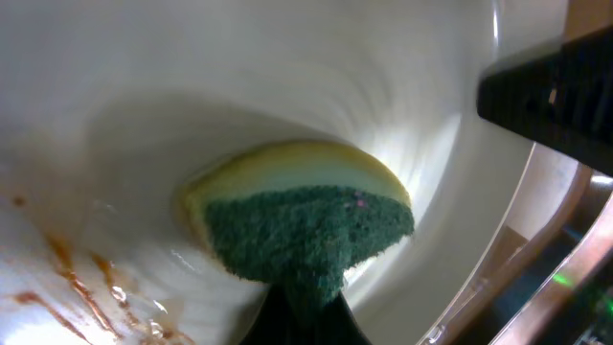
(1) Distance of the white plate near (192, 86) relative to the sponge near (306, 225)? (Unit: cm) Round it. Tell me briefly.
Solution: The sponge near (306, 225) and the white plate near (192, 86) sit about 4 cm from each other.
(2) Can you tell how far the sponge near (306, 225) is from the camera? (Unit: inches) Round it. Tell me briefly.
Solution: Relative to the camera, the sponge near (306, 225) sits at a depth of 3 in.
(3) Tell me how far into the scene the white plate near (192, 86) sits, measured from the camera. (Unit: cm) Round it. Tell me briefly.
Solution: Looking through the camera, the white plate near (192, 86) is about 7 cm away.
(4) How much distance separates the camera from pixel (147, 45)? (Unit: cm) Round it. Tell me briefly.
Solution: In this image, the depth of pixel (147, 45) is roughly 6 cm.
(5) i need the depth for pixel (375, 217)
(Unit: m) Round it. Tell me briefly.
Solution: Pixel (375, 217) appears at a camera distance of 0.08 m.
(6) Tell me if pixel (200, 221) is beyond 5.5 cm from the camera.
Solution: yep
